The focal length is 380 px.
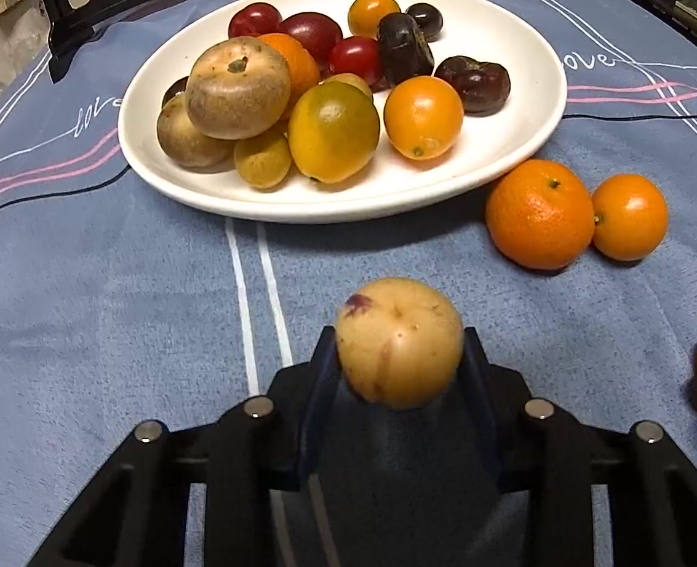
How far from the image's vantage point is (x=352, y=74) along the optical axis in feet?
0.535

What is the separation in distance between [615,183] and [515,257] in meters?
0.054

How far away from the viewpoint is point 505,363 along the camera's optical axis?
0.120m

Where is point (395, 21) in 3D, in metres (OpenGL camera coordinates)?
(0.020, 0.132, -0.158)

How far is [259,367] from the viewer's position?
12.8 centimetres

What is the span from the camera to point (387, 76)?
17.3 cm

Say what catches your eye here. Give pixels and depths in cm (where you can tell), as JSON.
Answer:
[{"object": "white oval plate", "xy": [520, 138]}, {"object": "tan round fruit", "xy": [397, 342], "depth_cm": 10.1}]

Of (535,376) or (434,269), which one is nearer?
(535,376)

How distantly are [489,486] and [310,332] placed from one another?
0.262 ft

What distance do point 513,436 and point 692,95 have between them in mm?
323

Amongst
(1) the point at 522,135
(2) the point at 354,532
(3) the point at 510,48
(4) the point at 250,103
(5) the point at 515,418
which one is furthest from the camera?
(3) the point at 510,48

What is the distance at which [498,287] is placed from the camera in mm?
135

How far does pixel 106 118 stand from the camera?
0.199m

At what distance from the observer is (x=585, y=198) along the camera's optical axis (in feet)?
0.388

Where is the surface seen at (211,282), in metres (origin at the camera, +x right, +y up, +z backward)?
(-0.055, -0.001, -0.146)

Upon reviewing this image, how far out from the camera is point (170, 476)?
2.69 inches

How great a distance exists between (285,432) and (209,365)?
62mm

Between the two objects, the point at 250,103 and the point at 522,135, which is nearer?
the point at 250,103
